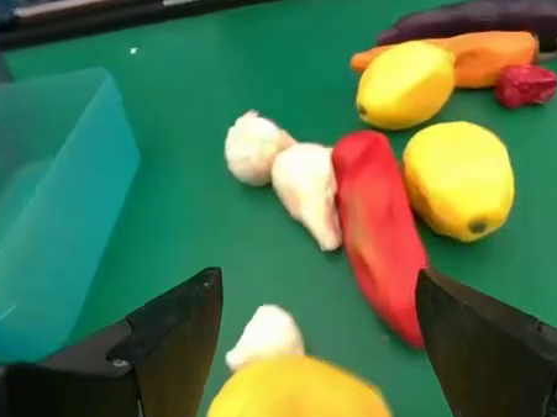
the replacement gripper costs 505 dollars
Input: For this image, determine the depth of the red pepper @ (x=378, y=235). In centimeters, please. Just the number.
Output: 18.2
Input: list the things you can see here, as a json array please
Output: ["teal container", "yellow lemon-like fruits", "long red pepper-like item", "white garlic-like pieces", "orange carrot-like item", "dark purple long vegetable", "small wrinkled red item", "yellow-orange rounded item", "black gripper jaws", "green surface"]
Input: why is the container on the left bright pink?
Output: it's not pink, it's teal.
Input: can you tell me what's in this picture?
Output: a gripper's dark jaws are over a green surface with toy-looking fruits and vegetables scattered on it, next to a teal container on the left.
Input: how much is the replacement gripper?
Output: 505 dollars
